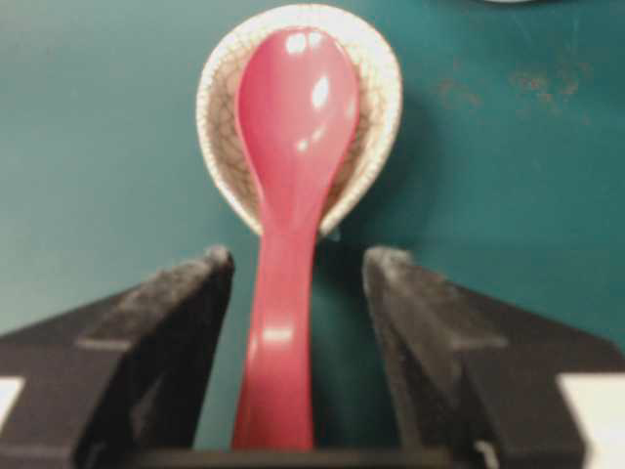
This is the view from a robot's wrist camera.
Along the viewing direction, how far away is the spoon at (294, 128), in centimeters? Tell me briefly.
I'd estimate 20.1cm.
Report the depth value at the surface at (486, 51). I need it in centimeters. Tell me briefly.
The depth is 24.0cm.
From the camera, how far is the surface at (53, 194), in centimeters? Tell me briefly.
21.5cm or so.
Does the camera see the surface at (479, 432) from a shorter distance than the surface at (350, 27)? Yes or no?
yes
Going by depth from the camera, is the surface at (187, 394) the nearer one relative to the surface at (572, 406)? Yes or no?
no
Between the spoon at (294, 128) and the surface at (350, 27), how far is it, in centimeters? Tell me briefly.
It comes to 4.0cm.
